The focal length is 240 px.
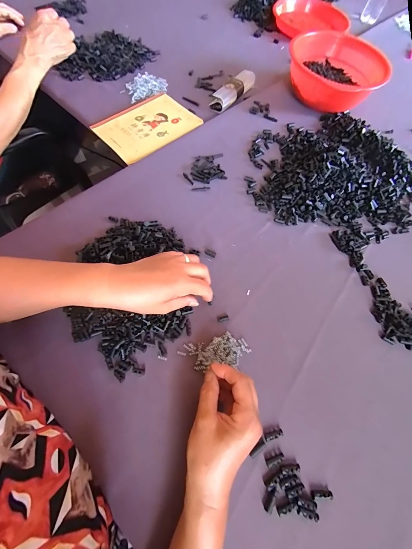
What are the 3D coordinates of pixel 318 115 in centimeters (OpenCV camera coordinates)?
(28.6, -40.5, 61.4)

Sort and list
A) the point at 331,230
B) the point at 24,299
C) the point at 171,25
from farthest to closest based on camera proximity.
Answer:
the point at 171,25
the point at 331,230
the point at 24,299

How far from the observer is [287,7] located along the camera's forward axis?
0.86m

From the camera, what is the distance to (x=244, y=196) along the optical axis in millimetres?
483

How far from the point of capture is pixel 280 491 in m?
0.29

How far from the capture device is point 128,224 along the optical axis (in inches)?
16.69

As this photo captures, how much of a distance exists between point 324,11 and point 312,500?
1427 millimetres

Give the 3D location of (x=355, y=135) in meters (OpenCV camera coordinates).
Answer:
(0.348, -0.324, 0.561)

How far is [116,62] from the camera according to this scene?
64.9 cm

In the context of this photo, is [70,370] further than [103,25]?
No

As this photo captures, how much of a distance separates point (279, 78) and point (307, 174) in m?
0.38

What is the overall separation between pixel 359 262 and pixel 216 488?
408 millimetres

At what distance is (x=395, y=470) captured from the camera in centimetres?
31.2

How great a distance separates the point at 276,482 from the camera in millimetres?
297

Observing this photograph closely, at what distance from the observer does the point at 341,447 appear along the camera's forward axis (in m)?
0.33

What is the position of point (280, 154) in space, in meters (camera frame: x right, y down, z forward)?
(0.167, -0.268, 0.537)

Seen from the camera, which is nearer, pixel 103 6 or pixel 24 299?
pixel 24 299

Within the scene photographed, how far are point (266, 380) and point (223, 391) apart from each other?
2.84 inches

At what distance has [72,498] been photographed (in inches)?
8.84

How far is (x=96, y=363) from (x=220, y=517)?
0.22 meters

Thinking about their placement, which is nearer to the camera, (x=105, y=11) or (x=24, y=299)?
(x=24, y=299)

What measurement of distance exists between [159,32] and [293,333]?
1297 millimetres

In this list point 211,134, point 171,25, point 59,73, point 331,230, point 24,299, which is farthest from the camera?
point 171,25
